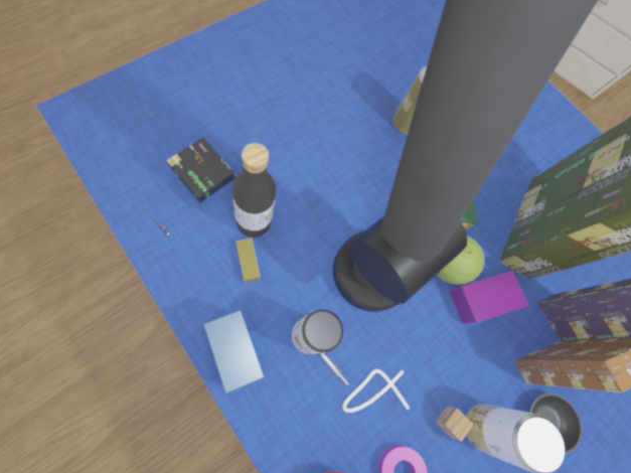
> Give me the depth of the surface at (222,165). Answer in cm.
Around 65 centimeters
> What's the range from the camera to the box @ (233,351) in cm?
Around 50 centimeters
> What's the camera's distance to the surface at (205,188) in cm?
Around 63 centimeters
